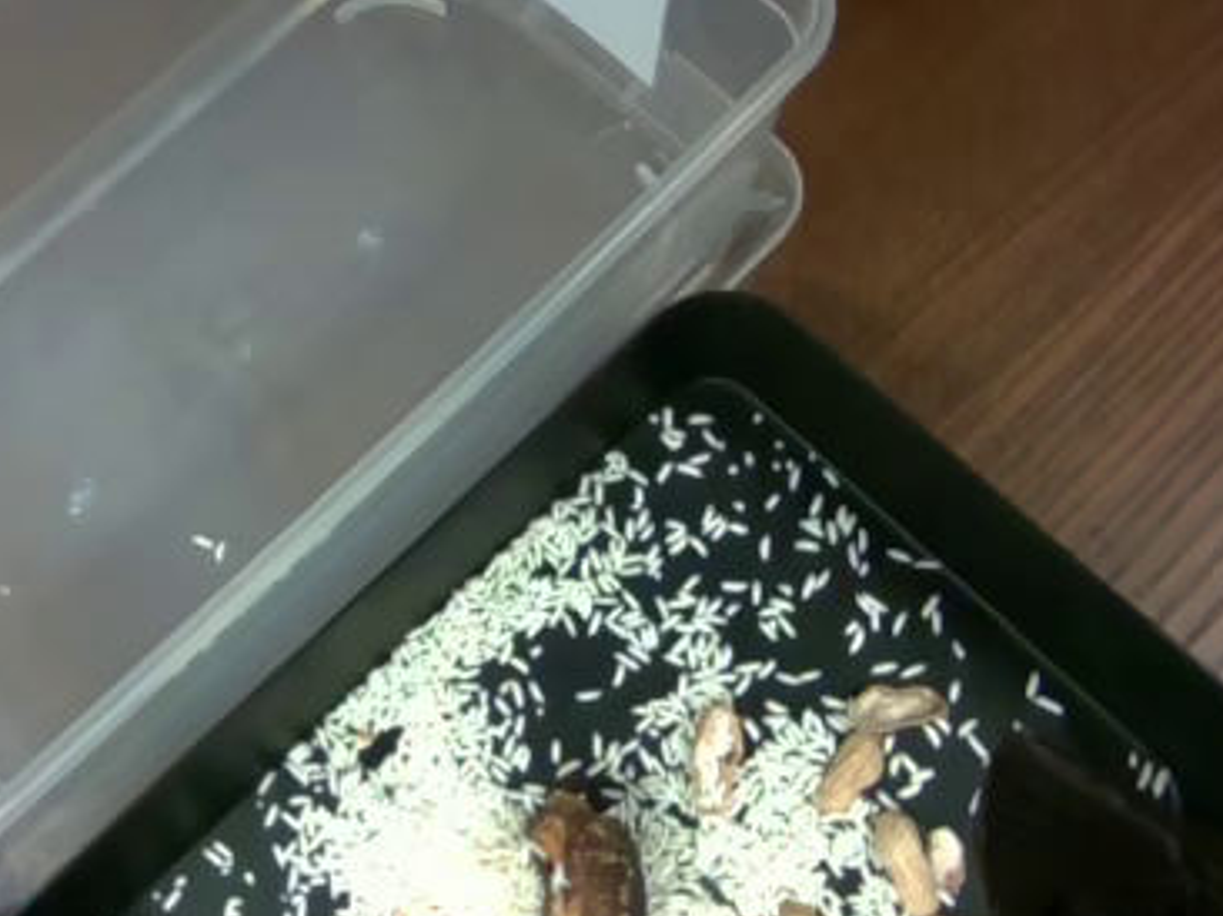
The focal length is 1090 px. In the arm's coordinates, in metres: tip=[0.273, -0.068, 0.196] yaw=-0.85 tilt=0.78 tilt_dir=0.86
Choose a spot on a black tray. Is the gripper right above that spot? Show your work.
Black tray: pixel (720, 339)
Where the gripper would land: (559, 772)
Error right in the image ≈ 0.046 m
Error up in the image ≈ 0.111 m
Image right, in the arm's axes = (cos(yaw), sin(yaw)) = (cos(-0.85), sin(-0.85)) = (0.660, -0.751)
Image up, in the arm's axes = (-sin(yaw), cos(yaw)) = (0.751, 0.660)
Move = error right · image right + error up · image up = 0.046 · (0.660, -0.751) + 0.111 · (0.751, 0.660) = (0.114, 0.039) m
Goal = tip + move = (0.273, -0.068) + (0.114, 0.039) = (0.387, -0.029) m
Length of the move = √(0.114² + 0.039²) = 0.120 m
Lined up (within 0.02 m)? 0.120 ≥ 0.02, so no
